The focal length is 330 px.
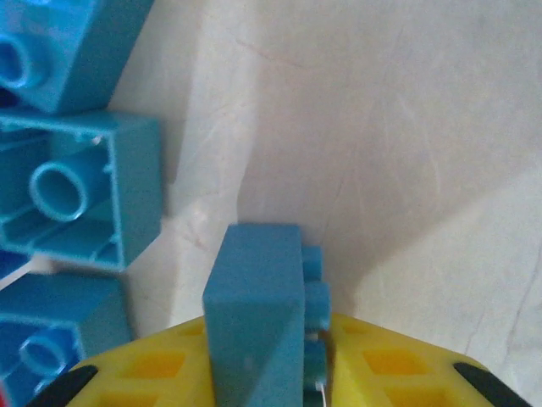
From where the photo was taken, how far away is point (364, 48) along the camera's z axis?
71 mm

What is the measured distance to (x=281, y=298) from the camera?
0.061 meters

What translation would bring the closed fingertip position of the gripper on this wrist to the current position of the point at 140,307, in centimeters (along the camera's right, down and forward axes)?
(-4.3, -0.1, 1.7)

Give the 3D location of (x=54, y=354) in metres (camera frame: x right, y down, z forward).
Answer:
(-0.061, 0.043, 0.094)

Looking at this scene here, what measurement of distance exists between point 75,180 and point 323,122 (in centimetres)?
5.6

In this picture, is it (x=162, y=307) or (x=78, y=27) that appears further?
(x=162, y=307)

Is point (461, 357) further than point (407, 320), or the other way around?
point (407, 320)

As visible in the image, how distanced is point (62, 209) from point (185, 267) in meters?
0.038

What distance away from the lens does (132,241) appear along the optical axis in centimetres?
7.6

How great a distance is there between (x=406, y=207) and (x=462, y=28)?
1.57 inches

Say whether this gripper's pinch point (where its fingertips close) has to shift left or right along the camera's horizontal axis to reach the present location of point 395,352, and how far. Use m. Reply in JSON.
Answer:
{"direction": "right", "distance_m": 0.026}

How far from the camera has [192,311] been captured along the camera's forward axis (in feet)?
0.349

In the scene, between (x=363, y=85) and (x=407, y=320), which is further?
(x=407, y=320)

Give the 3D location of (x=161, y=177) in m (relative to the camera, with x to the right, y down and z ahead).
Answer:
(-0.029, -0.007, 0.090)

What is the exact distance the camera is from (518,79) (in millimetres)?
69

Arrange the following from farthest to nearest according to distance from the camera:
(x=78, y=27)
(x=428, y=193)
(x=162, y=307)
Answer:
(x=162, y=307) > (x=428, y=193) > (x=78, y=27)

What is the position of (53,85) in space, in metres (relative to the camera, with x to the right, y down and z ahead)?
(-0.042, -0.023, 0.065)

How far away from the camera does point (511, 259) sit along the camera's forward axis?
0.083 metres

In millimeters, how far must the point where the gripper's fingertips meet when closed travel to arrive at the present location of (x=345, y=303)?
22

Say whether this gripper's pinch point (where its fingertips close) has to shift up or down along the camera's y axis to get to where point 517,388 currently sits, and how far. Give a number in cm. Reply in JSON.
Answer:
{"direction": "down", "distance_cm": 1.9}

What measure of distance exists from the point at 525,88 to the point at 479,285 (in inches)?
1.94

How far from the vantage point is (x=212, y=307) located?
62 mm

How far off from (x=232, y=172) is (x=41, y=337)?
6.9cm

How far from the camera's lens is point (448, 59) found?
0.069 metres

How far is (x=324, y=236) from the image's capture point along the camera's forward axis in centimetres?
8.9

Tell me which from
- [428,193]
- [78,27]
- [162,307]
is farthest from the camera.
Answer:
[162,307]
